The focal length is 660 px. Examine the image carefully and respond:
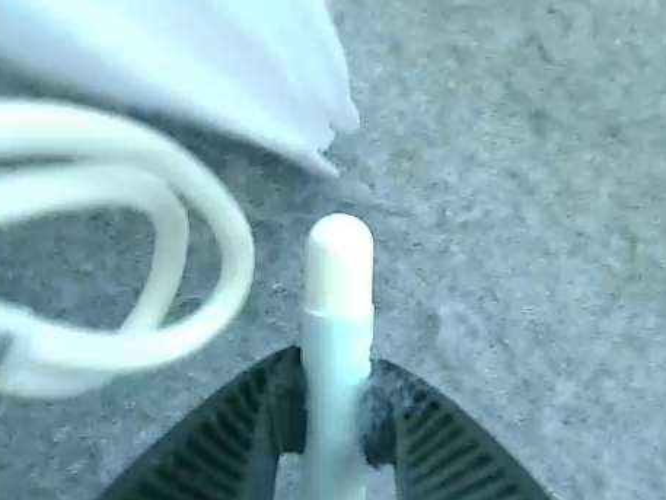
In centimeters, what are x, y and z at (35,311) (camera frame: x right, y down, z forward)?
(-9.3, 1.9, 21.3)

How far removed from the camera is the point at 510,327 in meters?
0.221

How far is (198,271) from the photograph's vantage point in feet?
0.715

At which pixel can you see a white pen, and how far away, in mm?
[337,274], 115 mm

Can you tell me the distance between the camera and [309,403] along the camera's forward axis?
0.409 ft

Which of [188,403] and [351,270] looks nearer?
[351,270]

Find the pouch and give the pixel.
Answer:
(110, 12)

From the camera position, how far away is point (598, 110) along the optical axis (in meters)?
0.240

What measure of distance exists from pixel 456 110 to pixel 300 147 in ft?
0.193

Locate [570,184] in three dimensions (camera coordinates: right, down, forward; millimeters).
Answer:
(86, -24, 233)

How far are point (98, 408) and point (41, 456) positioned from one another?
0.81 inches

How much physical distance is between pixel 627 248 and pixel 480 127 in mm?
68

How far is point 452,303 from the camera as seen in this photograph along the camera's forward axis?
0.724ft

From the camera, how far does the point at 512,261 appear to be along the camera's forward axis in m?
0.226

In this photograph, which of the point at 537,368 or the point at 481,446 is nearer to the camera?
the point at 481,446

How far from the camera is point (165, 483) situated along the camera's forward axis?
0.302ft

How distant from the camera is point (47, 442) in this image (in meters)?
0.205

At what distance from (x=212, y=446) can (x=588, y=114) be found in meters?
0.195

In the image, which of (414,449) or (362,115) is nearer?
(414,449)
